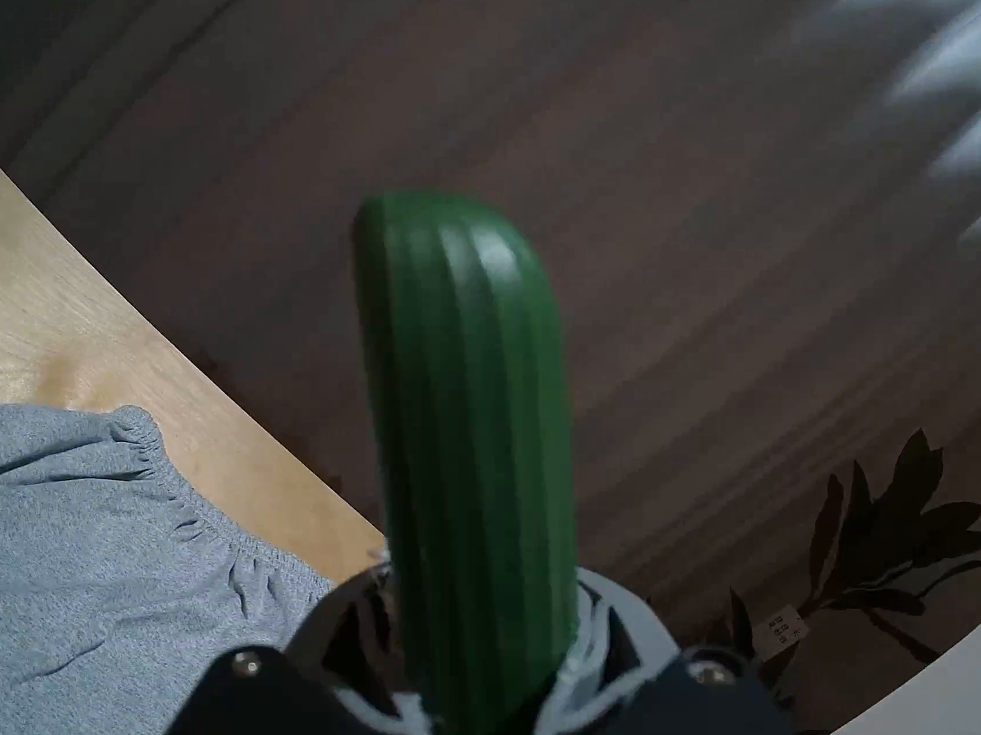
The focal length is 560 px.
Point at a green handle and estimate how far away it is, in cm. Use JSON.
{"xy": [460, 325], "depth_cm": 7.1}
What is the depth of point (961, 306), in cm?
125.7
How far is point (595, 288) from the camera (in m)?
1.126
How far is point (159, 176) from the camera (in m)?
0.932
